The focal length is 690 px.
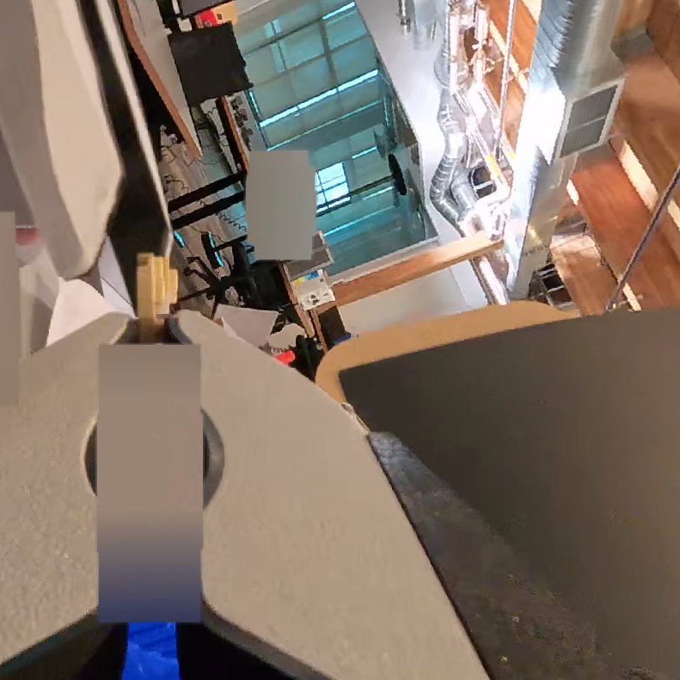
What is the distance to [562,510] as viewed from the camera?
592 mm

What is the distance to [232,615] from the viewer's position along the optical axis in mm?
69

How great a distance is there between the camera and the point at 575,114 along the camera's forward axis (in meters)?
4.627

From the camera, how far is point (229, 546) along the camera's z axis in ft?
0.253

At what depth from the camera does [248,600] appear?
0.233ft

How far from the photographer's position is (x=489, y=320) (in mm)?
680

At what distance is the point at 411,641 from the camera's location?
72 millimetres
